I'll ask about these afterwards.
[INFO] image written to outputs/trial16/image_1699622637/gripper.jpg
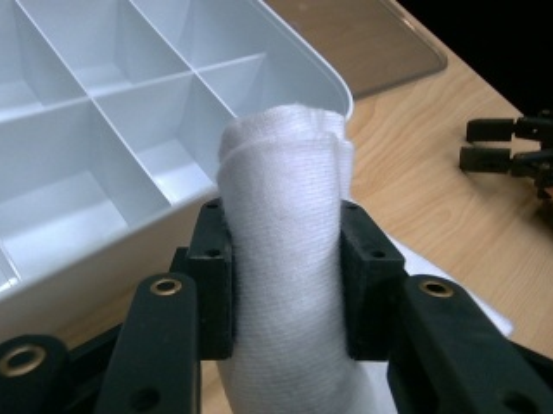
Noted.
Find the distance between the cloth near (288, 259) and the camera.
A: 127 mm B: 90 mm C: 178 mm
B

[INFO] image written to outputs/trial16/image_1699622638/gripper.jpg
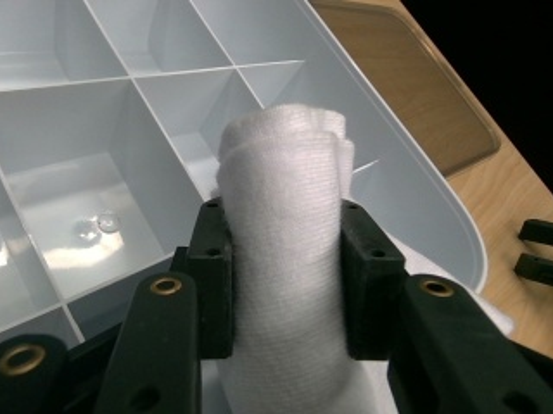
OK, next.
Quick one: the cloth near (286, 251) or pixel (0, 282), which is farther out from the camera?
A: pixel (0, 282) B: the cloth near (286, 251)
A

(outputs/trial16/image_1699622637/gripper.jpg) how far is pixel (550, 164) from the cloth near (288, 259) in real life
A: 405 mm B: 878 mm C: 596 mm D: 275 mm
A

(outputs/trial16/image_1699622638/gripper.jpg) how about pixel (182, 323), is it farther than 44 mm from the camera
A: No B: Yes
B

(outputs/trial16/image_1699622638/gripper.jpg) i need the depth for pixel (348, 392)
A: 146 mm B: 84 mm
B

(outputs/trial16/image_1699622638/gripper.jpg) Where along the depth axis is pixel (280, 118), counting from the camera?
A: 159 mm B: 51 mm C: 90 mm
C

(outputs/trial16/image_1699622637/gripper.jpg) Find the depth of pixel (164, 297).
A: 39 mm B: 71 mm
B

